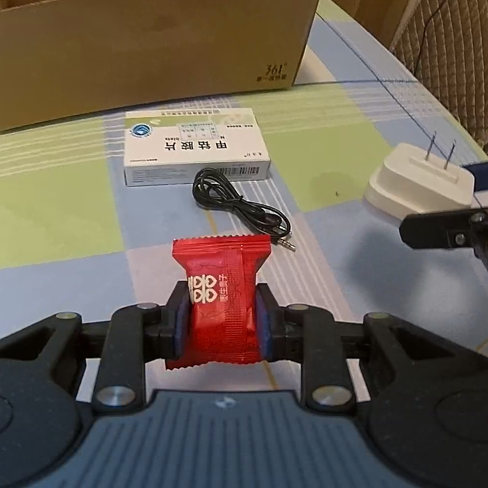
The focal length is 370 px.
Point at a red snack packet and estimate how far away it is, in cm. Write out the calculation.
Location: (222, 266)
Edges: (215, 361), (222, 236)
Span in pixels = √((222 − 215)² + (361 − 236)²) = 125 px
True span ≈ 5.3 cm
Distance from the camera = focal length × true span / span in pixels = 370 × 5.3 / 125 = 15.7 cm
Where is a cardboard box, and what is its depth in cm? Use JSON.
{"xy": [103, 21], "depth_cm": 27.0}
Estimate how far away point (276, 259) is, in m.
0.276
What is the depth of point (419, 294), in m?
0.269
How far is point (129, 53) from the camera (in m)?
0.305
